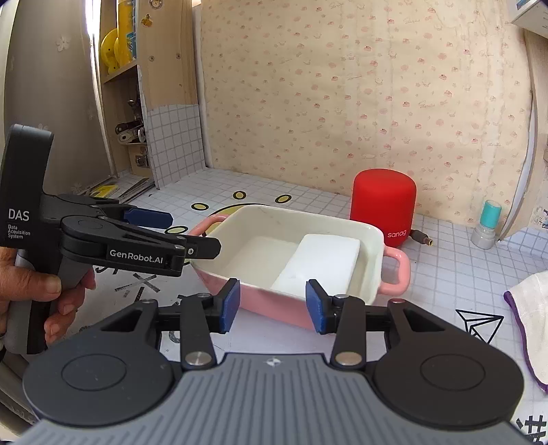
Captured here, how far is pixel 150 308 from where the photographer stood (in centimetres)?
7.8

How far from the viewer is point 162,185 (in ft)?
1.521

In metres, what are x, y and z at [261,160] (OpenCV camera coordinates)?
(-0.024, -0.119, 0.472)

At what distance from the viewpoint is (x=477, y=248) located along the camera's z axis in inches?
10.39

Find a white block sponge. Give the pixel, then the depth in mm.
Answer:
(319, 264), 221 mm

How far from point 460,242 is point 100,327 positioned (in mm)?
375

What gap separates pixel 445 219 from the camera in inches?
12.96

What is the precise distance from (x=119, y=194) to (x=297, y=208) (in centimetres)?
36.6

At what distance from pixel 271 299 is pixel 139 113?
555 millimetres

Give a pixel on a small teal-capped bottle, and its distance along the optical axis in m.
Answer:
(486, 223), 0.252 m

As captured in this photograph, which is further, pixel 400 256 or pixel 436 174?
pixel 436 174

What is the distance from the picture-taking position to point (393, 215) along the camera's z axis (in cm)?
25.3

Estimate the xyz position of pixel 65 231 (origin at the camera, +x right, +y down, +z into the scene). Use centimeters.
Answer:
(-11.9, 0.5, 11.0)

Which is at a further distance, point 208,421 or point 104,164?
point 104,164

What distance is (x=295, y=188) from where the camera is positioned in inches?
17.18

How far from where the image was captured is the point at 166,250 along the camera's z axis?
147mm

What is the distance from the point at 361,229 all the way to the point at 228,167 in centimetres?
35.9

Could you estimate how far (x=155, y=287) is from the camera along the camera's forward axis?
0.237 meters

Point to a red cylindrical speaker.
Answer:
(384, 209)

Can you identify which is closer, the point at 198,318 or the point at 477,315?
the point at 198,318

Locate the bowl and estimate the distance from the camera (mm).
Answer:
(260, 253), 270 mm
